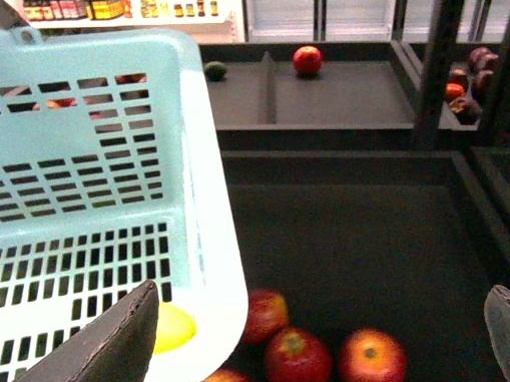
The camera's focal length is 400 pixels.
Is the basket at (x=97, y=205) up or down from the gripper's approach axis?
down
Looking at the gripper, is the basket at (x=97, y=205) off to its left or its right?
left
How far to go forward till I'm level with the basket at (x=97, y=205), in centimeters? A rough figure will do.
30 cm
